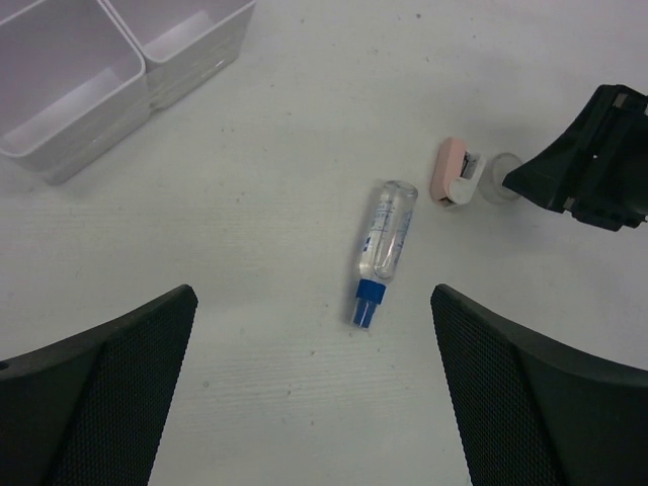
<question>Do you need to move left to be aligned with the white four-compartment tray at pixel (x=91, y=65)?</question>
<answer>Yes.</answer>
<question>How far into the scene is the white four-compartment tray at pixel (x=91, y=65), counting from the camera?</question>
<answer>271 millimetres.</answer>
